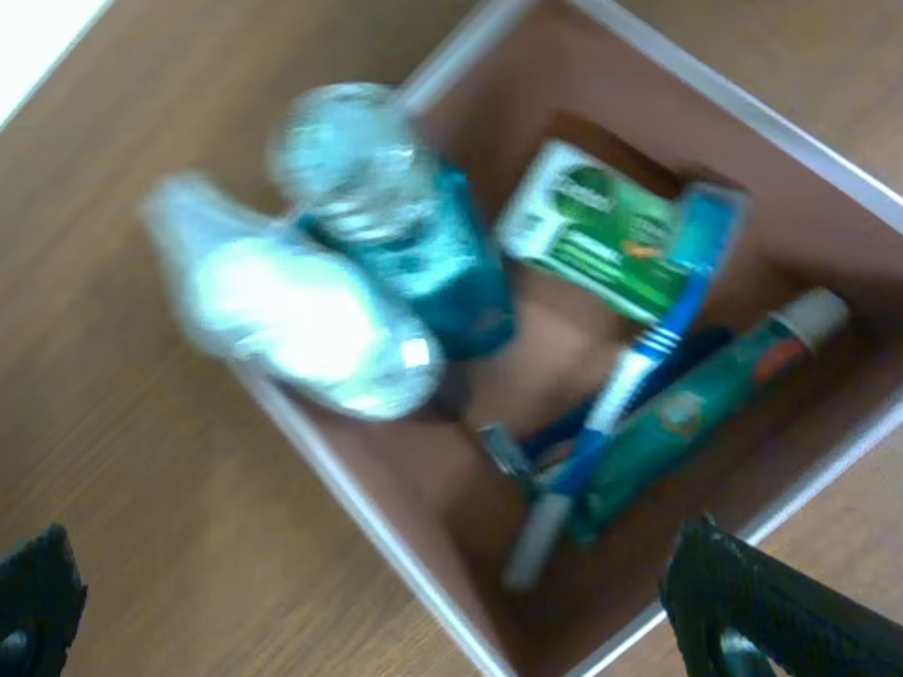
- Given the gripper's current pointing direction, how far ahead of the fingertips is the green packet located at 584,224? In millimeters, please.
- 193 millimeters.
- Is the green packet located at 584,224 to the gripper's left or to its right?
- Right.
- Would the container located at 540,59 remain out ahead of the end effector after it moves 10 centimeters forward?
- Yes.
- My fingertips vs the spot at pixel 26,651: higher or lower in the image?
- Higher.
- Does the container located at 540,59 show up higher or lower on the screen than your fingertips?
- Higher.
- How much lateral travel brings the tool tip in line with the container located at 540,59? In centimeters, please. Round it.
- Right by 7 centimeters.
